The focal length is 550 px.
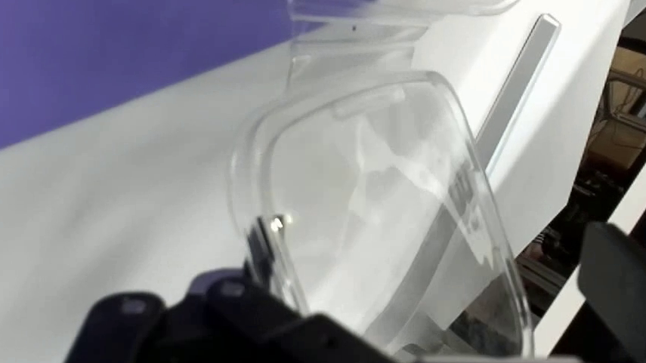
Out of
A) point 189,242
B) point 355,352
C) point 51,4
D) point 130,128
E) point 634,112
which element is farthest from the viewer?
point 634,112

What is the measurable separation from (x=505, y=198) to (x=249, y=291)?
45.3cm

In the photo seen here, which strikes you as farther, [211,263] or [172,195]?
[211,263]

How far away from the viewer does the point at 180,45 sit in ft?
0.649

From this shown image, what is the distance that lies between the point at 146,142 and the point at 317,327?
13.6 cm

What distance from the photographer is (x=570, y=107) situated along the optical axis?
21.20 inches

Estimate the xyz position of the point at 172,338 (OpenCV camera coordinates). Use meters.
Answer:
(-0.029, 0.031, 0.109)

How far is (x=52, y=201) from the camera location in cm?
19.3

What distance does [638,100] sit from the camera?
2.564 metres

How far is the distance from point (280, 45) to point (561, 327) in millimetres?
277

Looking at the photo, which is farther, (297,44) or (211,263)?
(211,263)

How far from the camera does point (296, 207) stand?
0.293 m

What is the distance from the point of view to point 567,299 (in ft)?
1.249

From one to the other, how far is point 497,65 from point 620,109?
260.4cm

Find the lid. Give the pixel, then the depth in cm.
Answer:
[330, 181], 30.5 cm

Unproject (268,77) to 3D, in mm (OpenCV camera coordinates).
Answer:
(-23, -45, 237)

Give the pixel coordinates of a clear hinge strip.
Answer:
(356,50)

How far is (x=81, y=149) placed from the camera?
0.626 ft

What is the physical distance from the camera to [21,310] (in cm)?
20.6
